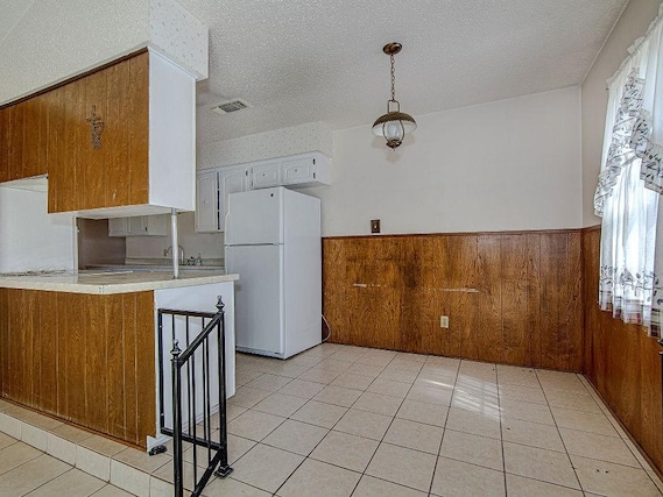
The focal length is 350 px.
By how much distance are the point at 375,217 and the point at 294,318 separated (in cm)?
139

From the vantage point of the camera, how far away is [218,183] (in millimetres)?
4359

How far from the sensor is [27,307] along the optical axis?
2.21m

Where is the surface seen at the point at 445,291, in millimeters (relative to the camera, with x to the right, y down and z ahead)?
(1119, 423, 3419)

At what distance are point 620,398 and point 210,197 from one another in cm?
431

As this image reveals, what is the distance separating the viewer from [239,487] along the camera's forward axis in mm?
1567

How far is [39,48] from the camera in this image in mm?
2132

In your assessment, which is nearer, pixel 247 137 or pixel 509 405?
pixel 509 405

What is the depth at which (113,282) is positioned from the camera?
5.71 feet

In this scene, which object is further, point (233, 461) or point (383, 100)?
point (383, 100)

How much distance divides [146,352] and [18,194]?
184 centimetres

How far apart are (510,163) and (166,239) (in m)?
4.53

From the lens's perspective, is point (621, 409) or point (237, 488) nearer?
point (237, 488)

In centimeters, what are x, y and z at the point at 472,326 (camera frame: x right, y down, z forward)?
(134, 74, 332)

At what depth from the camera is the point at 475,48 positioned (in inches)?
95.0

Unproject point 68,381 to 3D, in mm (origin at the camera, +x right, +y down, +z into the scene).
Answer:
(-1574, 793, 2020)

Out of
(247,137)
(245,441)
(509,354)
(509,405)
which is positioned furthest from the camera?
(247,137)

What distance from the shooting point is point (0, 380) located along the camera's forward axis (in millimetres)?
2355

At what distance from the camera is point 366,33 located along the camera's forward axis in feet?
7.29

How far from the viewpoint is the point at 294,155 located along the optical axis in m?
3.89

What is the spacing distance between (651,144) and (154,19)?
2.40 m

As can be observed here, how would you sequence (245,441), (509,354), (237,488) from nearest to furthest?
(237,488), (245,441), (509,354)

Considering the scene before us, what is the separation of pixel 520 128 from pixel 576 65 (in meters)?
0.61
